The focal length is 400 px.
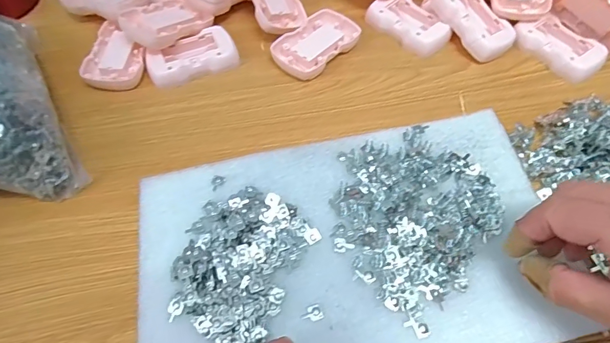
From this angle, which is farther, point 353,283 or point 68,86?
point 68,86

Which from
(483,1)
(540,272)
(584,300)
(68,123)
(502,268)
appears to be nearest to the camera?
(584,300)

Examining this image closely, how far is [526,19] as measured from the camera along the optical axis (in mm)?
412

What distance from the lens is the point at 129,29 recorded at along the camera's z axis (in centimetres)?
38.3

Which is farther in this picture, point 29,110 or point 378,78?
point 378,78

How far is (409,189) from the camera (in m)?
0.313

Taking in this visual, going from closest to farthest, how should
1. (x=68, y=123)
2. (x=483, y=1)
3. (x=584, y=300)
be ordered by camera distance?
(x=584, y=300)
(x=68, y=123)
(x=483, y=1)

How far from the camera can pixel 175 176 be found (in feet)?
1.057

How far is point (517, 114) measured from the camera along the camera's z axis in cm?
37.4

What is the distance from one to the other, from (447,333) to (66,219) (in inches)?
11.57

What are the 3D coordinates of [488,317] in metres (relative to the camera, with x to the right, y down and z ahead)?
(0.121, 0.096, 0.266)

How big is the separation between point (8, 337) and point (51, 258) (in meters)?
0.057

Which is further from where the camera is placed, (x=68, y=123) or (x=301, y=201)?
(x=68, y=123)

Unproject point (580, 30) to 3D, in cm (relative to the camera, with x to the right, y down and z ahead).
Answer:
(28.5, -14.6, 41.9)

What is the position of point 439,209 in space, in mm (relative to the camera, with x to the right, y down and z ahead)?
(101, 28, 301)

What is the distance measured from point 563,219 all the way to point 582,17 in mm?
290

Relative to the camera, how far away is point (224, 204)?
308 millimetres

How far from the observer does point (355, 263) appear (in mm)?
284

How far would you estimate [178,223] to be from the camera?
301mm

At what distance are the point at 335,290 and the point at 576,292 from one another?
0.462 feet

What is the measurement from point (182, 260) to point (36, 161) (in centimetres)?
13.3

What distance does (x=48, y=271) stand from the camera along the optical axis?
11.66 inches

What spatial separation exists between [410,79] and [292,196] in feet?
0.585
